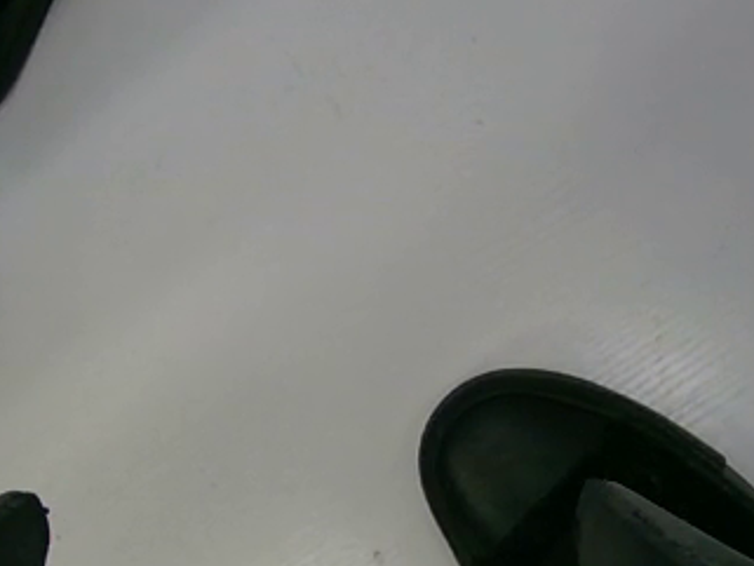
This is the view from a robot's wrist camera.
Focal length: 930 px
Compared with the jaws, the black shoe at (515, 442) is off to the right.
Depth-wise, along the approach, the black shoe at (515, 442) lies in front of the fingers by 4.1 inches.
